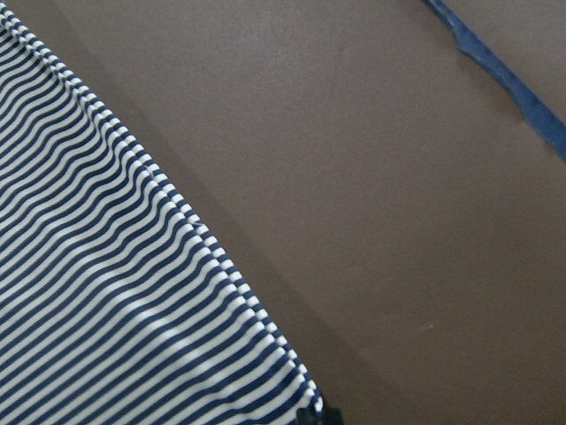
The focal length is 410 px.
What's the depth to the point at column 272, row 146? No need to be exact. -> 0.19 m
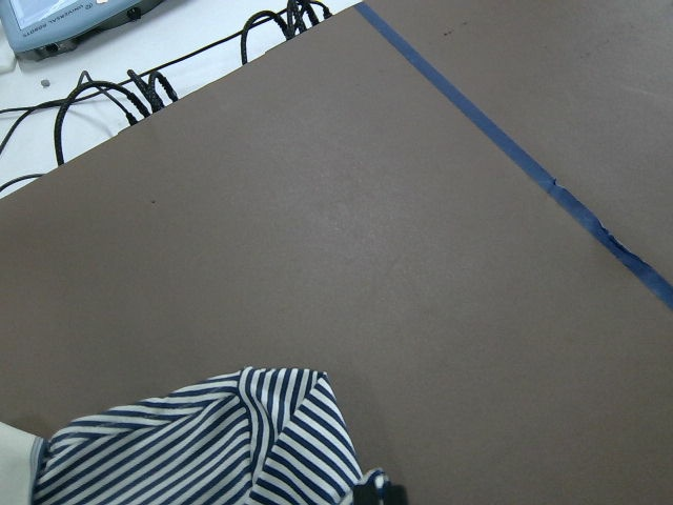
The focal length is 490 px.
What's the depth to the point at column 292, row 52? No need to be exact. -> 0.39 m
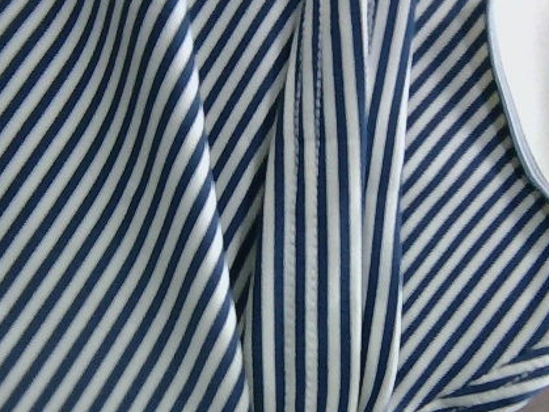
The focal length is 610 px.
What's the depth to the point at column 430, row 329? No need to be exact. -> 0.19 m
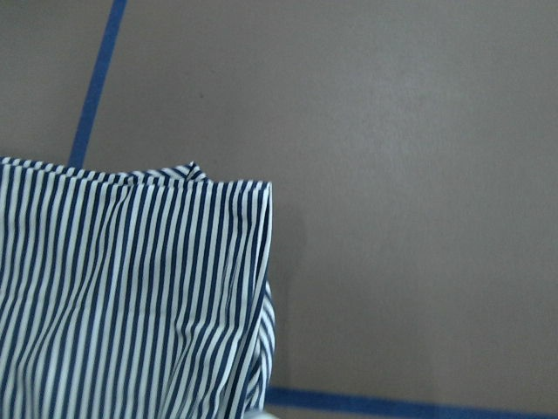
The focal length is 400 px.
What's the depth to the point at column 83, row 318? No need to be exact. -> 0.23 m
